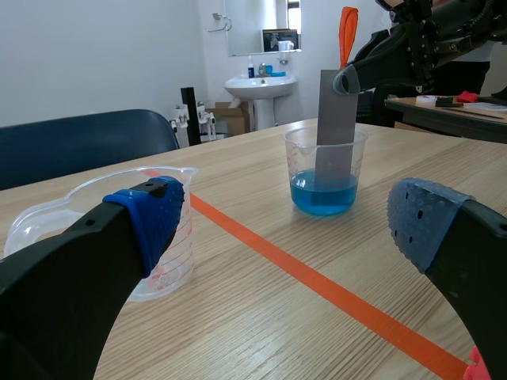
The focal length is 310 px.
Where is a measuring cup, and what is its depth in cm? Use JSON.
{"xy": [326, 193], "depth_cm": 33.4}
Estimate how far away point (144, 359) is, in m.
0.19
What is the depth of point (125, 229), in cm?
8.8
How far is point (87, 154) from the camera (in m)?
0.69
